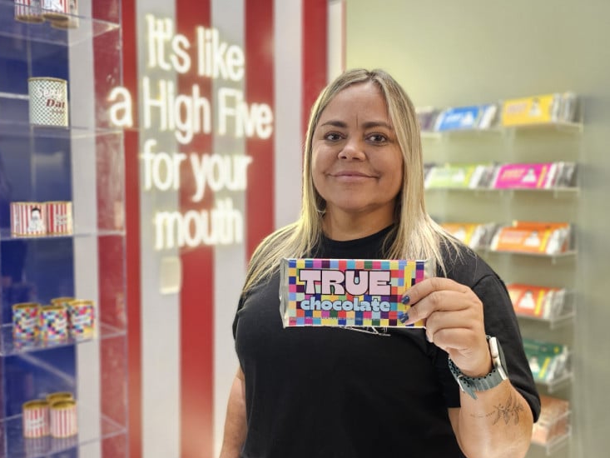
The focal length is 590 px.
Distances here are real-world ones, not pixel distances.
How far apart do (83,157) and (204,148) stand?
0.89 metres

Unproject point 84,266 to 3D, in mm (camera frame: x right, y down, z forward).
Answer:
(-1034, 174, 2773)

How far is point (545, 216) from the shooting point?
3062 mm

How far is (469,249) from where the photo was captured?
1380 mm

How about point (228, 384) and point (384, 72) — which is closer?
point (384, 72)

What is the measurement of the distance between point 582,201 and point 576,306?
530 millimetres

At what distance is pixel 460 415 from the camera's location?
3.91ft

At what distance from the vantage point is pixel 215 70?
3488 mm

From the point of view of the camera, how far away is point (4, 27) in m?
2.42

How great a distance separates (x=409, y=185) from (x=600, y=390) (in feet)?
6.99

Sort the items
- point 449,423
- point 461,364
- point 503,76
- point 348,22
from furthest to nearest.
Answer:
point 348,22 → point 503,76 → point 449,423 → point 461,364

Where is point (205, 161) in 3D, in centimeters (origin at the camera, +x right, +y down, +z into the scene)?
(-58, -39, 346)

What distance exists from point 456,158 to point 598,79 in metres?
0.87

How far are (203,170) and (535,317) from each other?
1.98m

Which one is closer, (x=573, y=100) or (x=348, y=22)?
(x=573, y=100)

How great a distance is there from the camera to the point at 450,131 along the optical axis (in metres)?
3.35

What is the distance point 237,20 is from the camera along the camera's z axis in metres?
3.62

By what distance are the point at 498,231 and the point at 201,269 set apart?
5.58ft

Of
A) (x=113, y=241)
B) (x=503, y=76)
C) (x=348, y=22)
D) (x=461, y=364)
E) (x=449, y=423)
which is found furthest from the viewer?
(x=348, y=22)

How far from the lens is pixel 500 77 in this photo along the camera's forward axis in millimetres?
3233

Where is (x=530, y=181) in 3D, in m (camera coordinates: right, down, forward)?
(1.12, -0.24, 2.92)

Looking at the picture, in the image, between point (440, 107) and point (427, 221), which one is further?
point (440, 107)

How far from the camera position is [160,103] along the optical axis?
3231 millimetres
